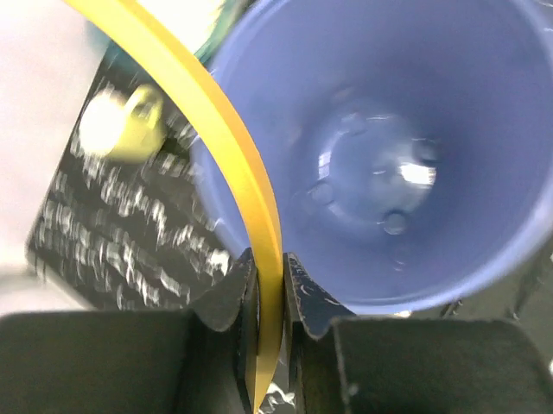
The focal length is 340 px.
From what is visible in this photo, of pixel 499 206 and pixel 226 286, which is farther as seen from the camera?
pixel 499 206

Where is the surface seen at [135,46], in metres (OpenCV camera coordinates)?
(-0.035, -0.041, 0.083)

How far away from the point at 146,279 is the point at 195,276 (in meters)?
0.11

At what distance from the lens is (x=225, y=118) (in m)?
0.09

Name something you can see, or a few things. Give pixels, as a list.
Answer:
- thin yellow plastic hoop (212, 129)

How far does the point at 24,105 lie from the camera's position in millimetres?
574

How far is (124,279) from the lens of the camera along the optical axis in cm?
63.2

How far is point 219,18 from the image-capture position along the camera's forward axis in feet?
1.55

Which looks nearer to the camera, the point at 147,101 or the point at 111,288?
the point at 147,101

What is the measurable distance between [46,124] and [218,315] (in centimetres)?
71.4

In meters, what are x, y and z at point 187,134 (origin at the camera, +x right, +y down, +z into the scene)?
(-0.156, -0.131, 0.584)

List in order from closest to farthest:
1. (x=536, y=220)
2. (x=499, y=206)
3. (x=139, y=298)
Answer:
(x=536, y=220) < (x=499, y=206) < (x=139, y=298)

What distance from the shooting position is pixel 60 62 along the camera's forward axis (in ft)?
1.94

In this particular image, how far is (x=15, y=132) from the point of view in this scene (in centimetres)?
58.3

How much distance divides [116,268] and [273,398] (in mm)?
371

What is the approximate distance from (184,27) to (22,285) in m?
0.62

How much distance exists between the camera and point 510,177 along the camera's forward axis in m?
0.21

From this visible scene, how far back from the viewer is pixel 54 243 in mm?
692
